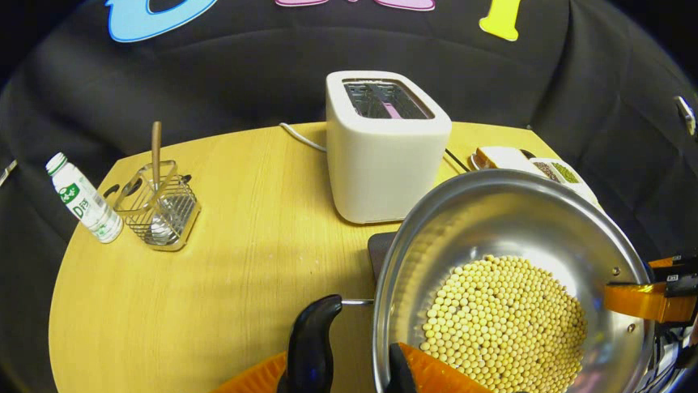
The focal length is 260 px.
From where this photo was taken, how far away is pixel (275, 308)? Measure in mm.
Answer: 257mm, roughly.
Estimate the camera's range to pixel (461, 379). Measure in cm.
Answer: It's 8.1cm away.
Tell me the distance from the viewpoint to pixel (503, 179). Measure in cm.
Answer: I'd say 18.4cm.
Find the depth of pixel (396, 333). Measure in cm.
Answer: Around 14.1cm.
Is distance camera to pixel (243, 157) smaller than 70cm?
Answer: Yes
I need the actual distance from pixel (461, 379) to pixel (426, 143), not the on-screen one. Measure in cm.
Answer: roughly 22.8cm
